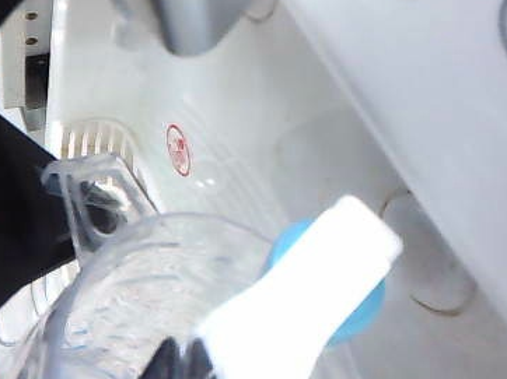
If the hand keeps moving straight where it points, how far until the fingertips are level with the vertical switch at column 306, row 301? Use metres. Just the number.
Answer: 0.007
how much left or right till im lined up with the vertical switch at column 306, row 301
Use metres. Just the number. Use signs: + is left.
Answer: -0.020
